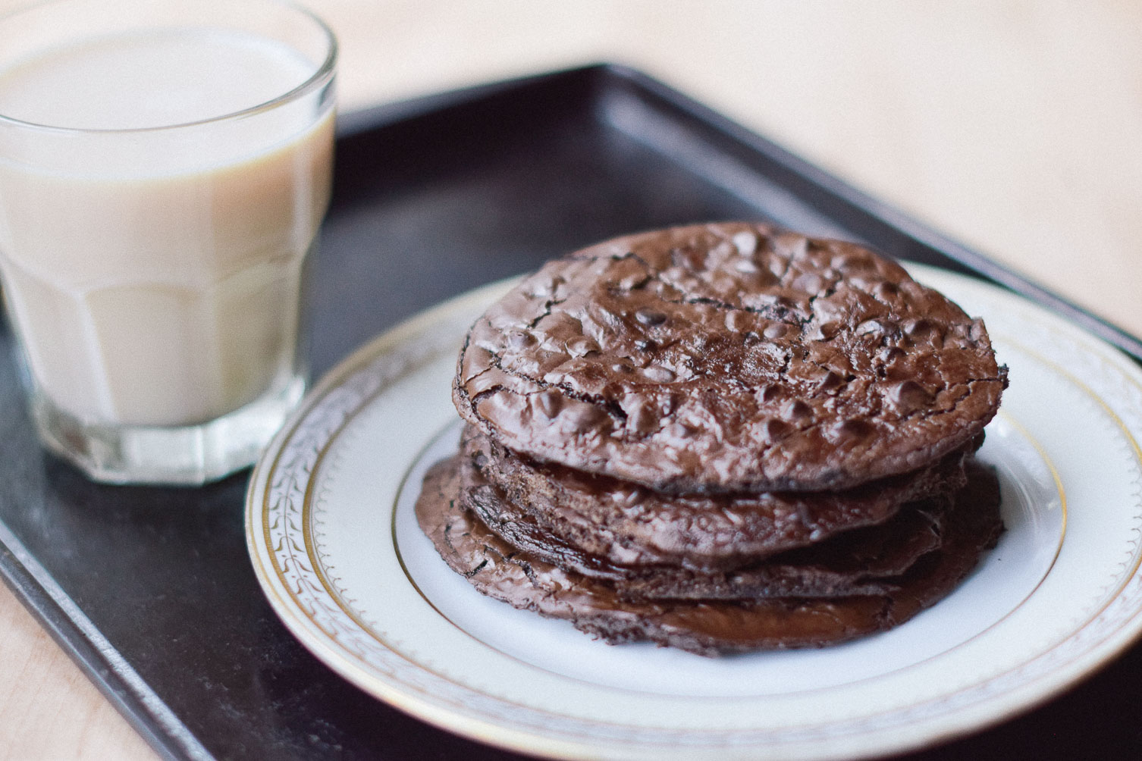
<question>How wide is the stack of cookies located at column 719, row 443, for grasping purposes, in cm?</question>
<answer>Something like 9.5 centimeters.</answer>
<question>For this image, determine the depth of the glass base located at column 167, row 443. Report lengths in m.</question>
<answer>The depth is 0.363 meters.</answer>
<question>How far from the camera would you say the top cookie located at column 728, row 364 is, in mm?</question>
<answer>310 millimeters or so.</answer>
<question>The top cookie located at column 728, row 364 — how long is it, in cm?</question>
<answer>I'd put the top cookie located at column 728, row 364 at 9.5 centimeters.</answer>
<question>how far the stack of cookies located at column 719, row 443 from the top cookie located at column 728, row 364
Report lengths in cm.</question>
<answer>Straight line: 2.3 centimeters.</answer>
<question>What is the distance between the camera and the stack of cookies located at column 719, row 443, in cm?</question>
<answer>29.2 centimeters or so.</answer>
